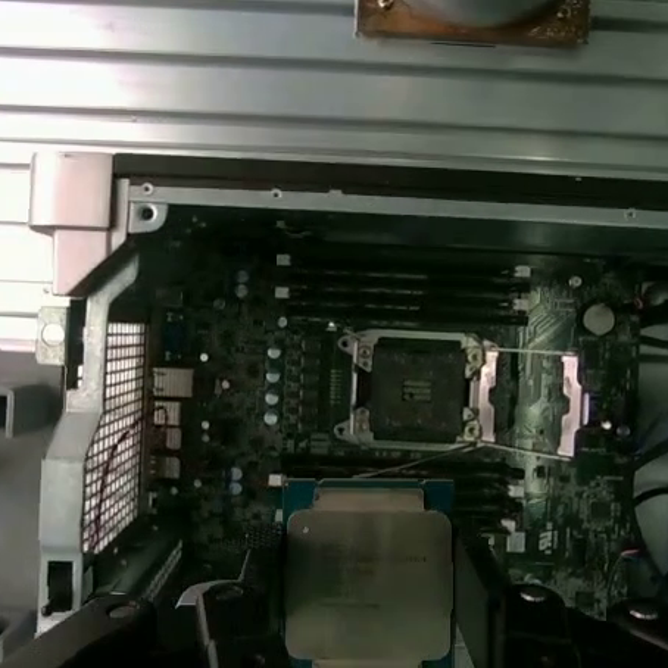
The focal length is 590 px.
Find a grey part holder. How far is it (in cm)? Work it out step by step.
Location: (13, 406)
Edge pixels: (7, 384), (7, 437)
Span in pixels = 437 - 384 = 53 px
Physical span: about 3.2 cm
Depth = focal length * physical span / span in pixels = 590 * 3.2 / 53 = 35.6 cm
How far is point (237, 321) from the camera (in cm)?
37.2
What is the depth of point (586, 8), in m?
0.39
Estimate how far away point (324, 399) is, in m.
0.37
